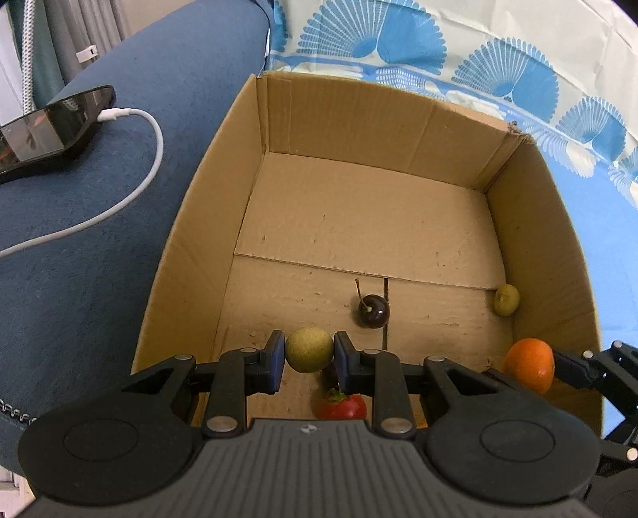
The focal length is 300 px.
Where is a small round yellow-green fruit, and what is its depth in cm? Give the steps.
Pixel: (309, 350)
Edges: (309, 326), (309, 373)
Apparent size = 373 - 326 = 47 px
Physical size ≈ 2.2 cm
Depth = focal length * physical size / apparent size = 300 * 2.2 / 47 = 14.0 cm
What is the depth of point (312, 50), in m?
0.433
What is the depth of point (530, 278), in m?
0.218
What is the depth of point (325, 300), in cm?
24.1
